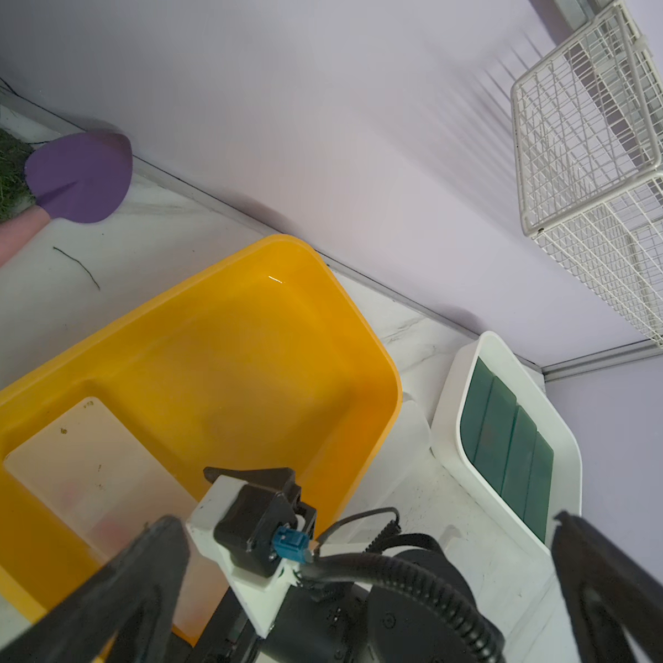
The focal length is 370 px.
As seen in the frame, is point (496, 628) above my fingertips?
Nope
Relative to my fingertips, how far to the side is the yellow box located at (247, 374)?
Left: 14.6 cm
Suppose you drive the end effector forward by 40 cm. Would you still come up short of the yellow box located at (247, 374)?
Nope
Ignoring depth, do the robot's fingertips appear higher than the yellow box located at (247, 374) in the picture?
Nope
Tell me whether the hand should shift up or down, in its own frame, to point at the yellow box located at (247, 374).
Down
